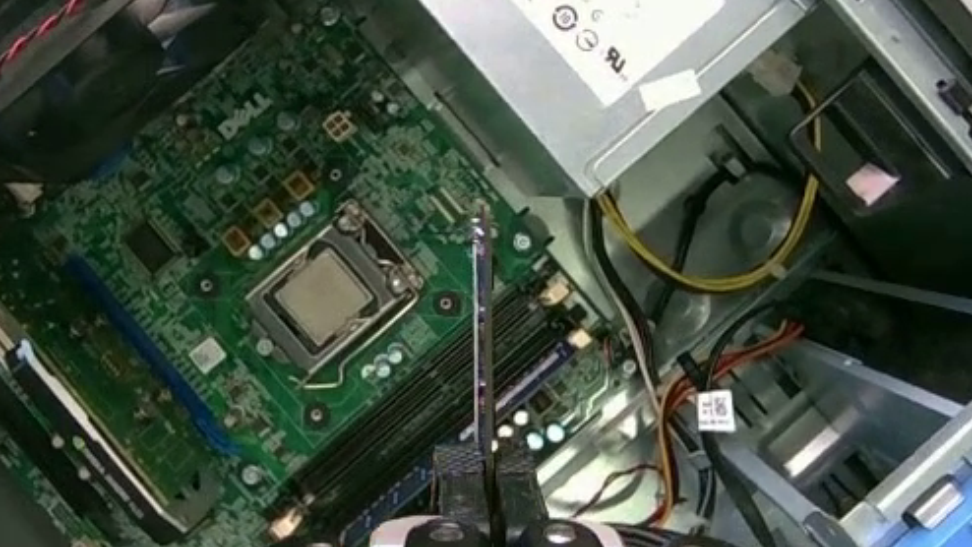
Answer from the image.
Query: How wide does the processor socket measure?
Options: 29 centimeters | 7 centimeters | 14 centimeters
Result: 7 centimeters
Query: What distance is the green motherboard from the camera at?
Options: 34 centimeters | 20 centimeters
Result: 34 centimeters
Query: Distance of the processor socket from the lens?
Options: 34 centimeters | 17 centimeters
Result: 34 centimeters
